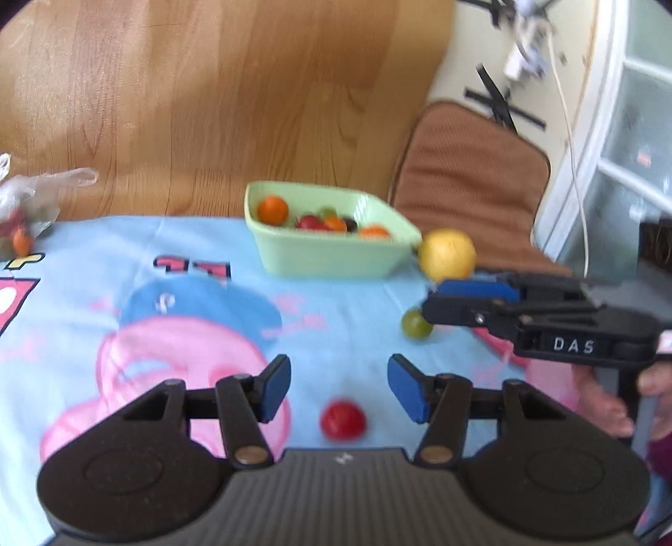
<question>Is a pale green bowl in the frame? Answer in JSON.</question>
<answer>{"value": true}</answer>
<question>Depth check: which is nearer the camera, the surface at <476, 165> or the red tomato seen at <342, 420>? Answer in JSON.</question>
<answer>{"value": "red tomato seen at <342, 420>"}</answer>
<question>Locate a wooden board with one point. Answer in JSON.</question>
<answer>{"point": [210, 105]}</answer>
